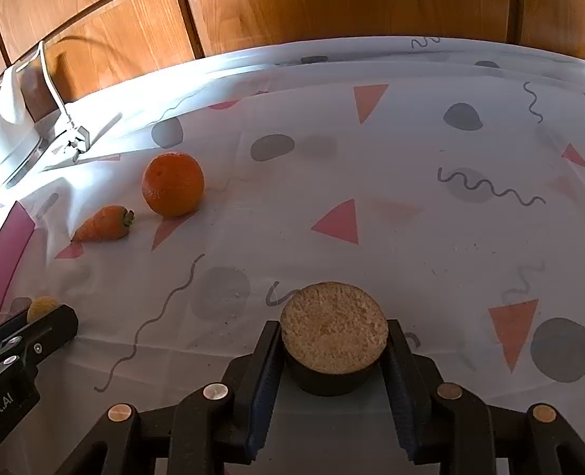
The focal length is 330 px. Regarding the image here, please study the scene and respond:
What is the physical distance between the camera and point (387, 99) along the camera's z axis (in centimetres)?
21.0

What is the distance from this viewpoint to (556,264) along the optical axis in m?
0.117

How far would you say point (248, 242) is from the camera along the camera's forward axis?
0.167 metres

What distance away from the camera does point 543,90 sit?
0.589 feet

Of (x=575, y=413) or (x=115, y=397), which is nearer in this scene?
(x=575, y=413)

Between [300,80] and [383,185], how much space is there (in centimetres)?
17.1

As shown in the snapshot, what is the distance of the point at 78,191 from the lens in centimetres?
23.5

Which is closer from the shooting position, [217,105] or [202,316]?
[202,316]

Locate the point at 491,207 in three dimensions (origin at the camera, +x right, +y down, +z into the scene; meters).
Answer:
(0.105, -0.016, 0.150)

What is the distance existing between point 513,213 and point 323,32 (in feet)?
0.959

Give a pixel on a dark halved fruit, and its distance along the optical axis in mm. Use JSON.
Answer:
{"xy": [334, 331], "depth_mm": 100}

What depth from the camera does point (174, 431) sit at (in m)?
0.062

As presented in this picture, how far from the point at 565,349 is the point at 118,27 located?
52.7 centimetres

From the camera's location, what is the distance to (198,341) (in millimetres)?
132

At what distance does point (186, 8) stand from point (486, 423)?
44.7 centimetres

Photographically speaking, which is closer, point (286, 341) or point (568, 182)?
point (286, 341)

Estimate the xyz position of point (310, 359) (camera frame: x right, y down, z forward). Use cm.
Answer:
(0.5, 3.7, 9.5)

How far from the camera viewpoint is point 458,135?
0.637 ft
